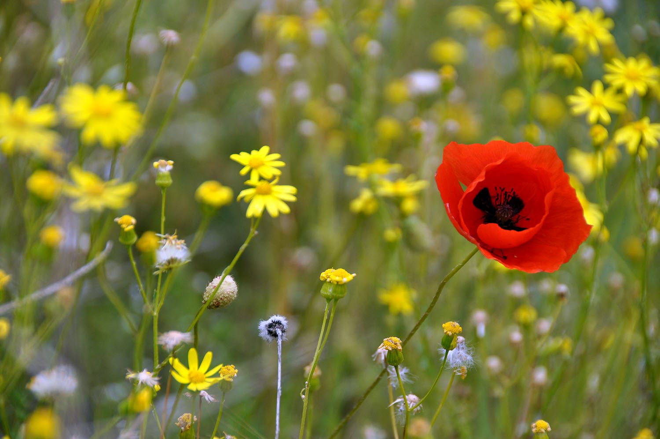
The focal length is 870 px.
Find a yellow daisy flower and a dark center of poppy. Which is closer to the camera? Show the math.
Yellow daisy flower: at (101, 114), depth: about 27.7 cm
Dark center of poppy: at (500, 207), depth: about 36.4 cm
Compare the depths: 27.7 < 36.4
Closer to the camera: yellow daisy flower
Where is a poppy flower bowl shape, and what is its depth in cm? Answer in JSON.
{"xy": [512, 203], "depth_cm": 36.3}
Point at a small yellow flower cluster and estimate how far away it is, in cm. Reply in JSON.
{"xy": [264, 187], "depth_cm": 33.1}
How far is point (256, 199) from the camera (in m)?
0.33
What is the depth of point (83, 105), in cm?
27.5
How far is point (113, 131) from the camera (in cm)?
27.5
